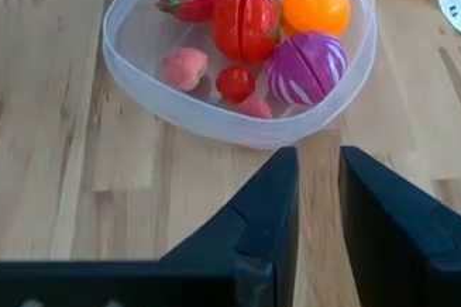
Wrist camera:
width of the red tomato near (236,83) (cm) = 2.6
